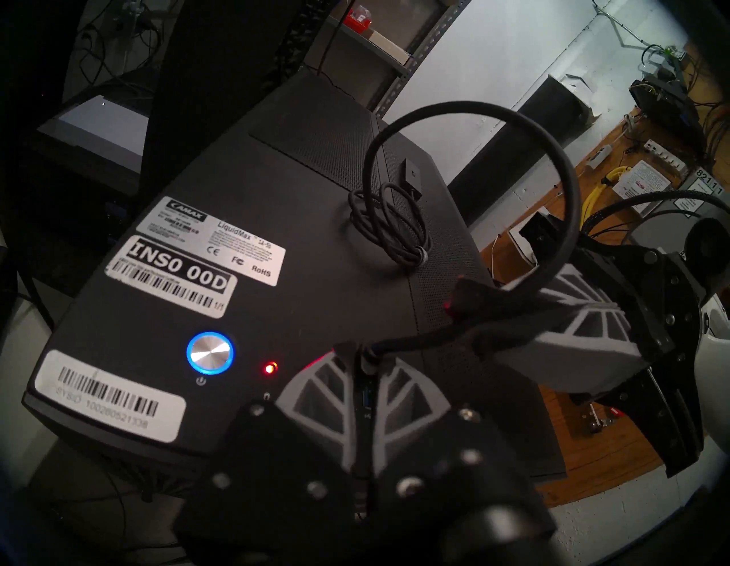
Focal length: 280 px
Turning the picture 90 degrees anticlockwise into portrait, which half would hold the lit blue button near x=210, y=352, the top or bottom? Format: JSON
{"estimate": "bottom"}
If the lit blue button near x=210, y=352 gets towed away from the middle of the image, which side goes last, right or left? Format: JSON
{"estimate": "right"}
